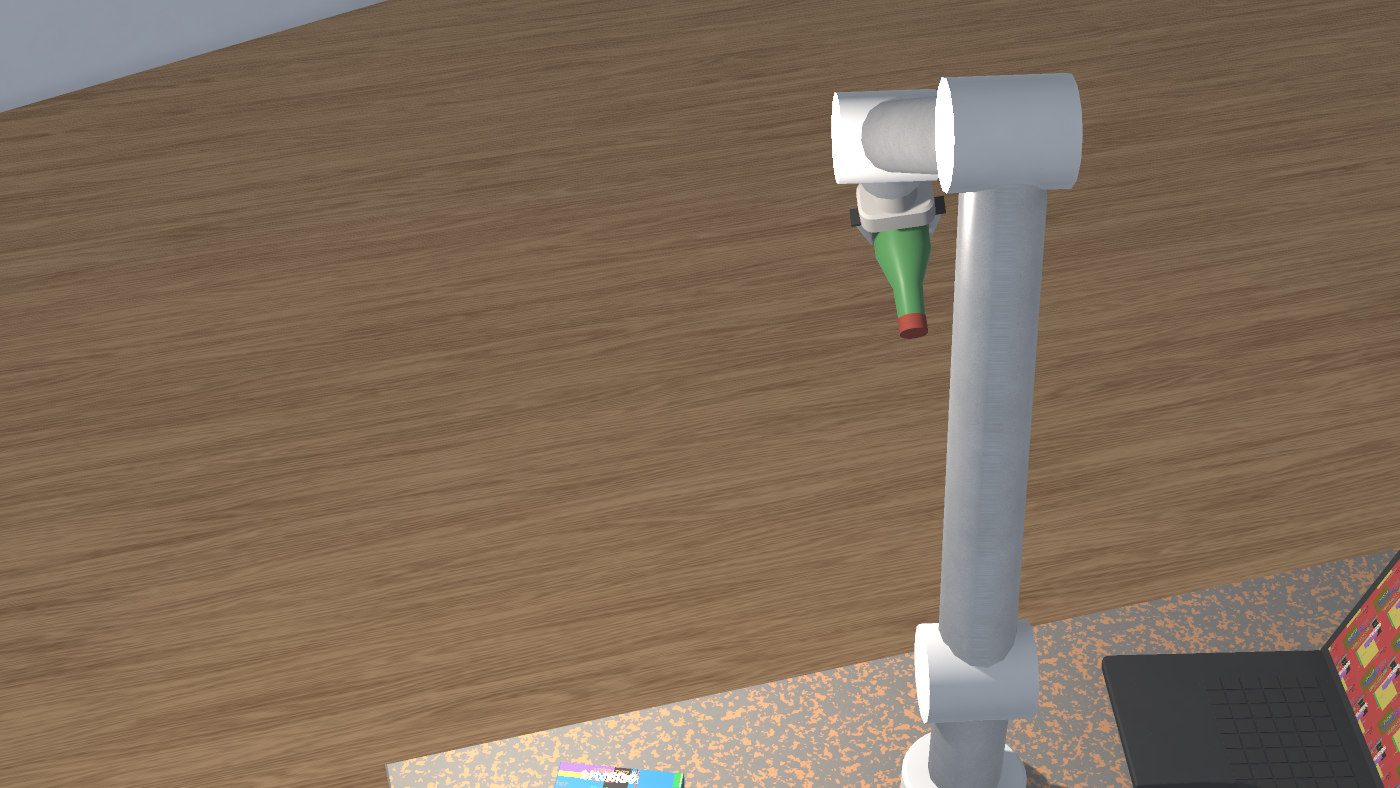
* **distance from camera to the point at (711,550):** 3.18 meters
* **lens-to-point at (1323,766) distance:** 1.74 meters
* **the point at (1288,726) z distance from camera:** 1.78 meters
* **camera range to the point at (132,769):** 2.81 meters
